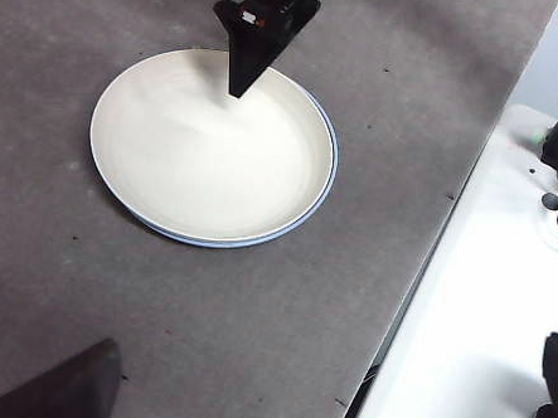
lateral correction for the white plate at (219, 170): 10.3 centimetres left
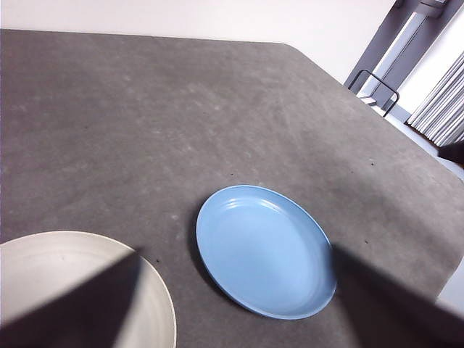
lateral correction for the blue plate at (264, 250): 3.6 centimetres right
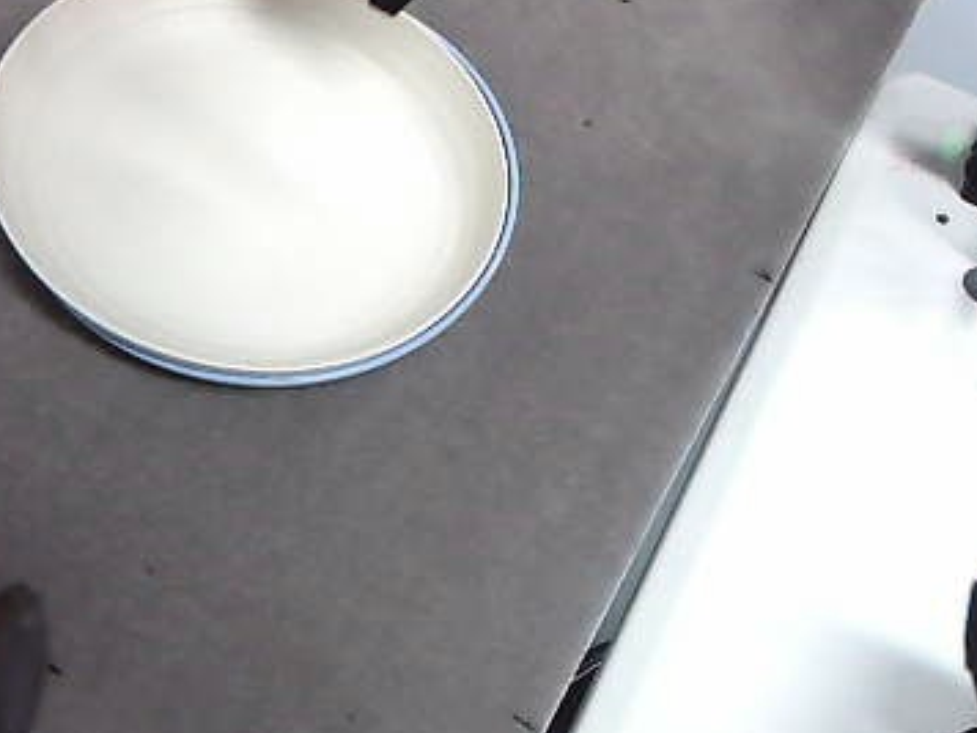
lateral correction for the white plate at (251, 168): 11.0 centimetres left
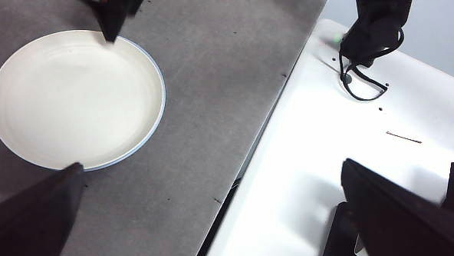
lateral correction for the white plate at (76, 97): 18.5 centimetres left
